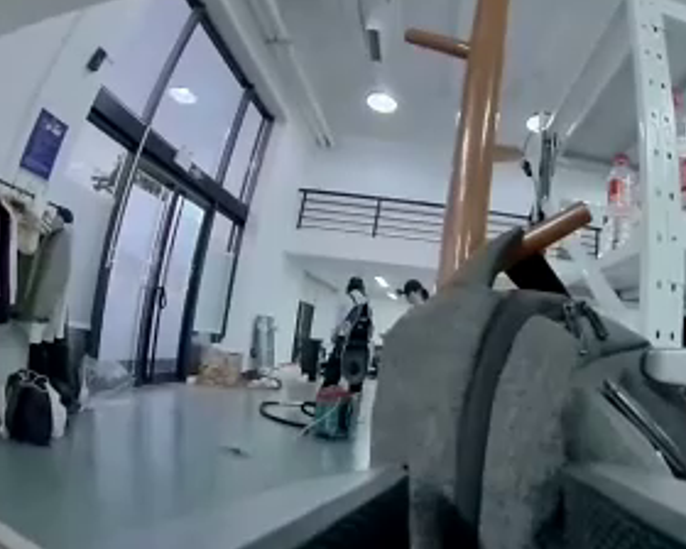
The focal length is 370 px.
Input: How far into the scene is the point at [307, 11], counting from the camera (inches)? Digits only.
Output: 169.9
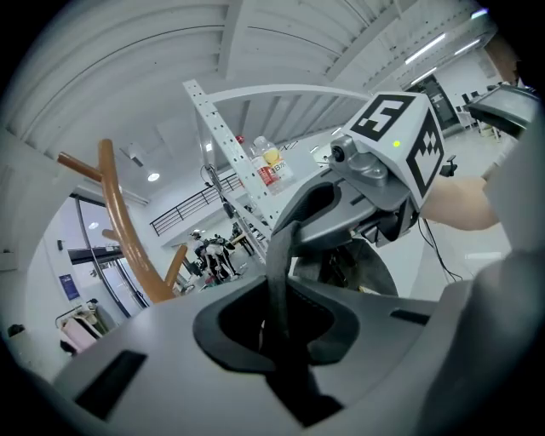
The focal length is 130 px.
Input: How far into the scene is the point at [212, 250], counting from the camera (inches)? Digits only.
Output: 121.1
